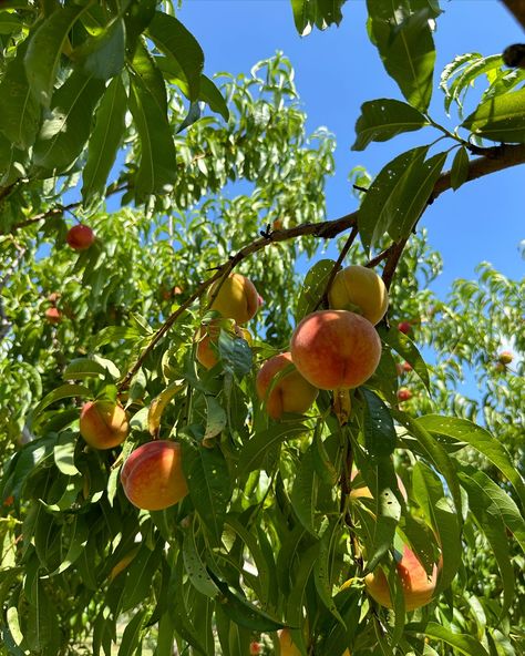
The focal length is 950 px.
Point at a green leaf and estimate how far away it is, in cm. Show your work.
Pixel: (152, 129)
Edges: (142, 48), (157, 193)
Size in the image = sqrt((157 - 142)**2 + (193 - 48)**2) = 146 px
Actual size ~ 12.1 cm
Distance = focal length * actual size / size in the image = 950 * 12.1 / 146 = 78.7 cm
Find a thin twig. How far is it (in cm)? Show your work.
Pixel: (338, 264)
Edges: (316, 309), (357, 224)
Size in the image = sqrt((357 - 316)**2 + (309 - 224)**2) = 94 px
Actual size ~ 8.1 cm
Distance = focal length * actual size / size in the image = 950 * 8.1 / 94 = 81.9 cm
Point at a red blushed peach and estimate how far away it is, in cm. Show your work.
Pixel: (336, 349)
Edges: (291, 344), (380, 355)
Size in the image = sqrt((380 - 291)**2 + (355 - 344)**2) = 90 px
Actual size ~ 7.2 cm
Distance = focal length * actual size / size in the image = 950 * 7.2 / 90 = 76.0 cm
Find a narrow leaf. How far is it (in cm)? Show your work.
Pixel: (104, 140)
Edges: (88, 202), (120, 78)
Size in the image = sqrt((120 - 88)**2 + (202 - 78)**2) = 128 px
Actual size ~ 10.6 cm
Distance = focal length * actual size / size in the image = 950 * 10.6 / 128 = 78.7 cm
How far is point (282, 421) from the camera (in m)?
0.808
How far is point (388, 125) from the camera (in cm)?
74.5
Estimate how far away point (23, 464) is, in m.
0.950
